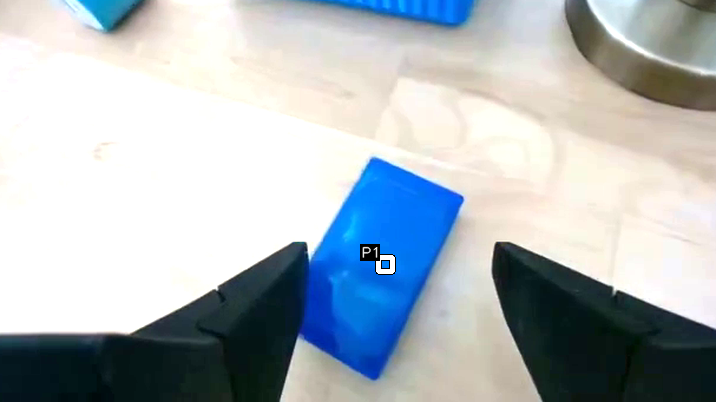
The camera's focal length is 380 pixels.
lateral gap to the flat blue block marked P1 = 0.4 cm to the left
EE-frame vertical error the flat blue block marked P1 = 0.5 cm down
